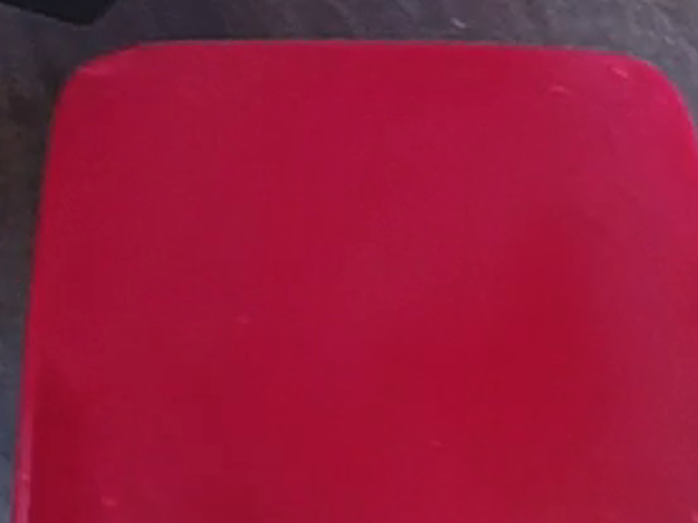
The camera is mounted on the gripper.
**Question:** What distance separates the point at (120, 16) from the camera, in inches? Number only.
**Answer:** 12.1

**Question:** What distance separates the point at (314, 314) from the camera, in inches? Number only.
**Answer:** 7.9

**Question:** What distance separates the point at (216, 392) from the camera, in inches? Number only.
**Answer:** 7.5

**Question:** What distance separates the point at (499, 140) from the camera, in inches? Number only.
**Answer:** 8.9

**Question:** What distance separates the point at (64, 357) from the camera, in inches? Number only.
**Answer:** 7.5

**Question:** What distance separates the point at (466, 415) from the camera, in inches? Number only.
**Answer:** 7.7

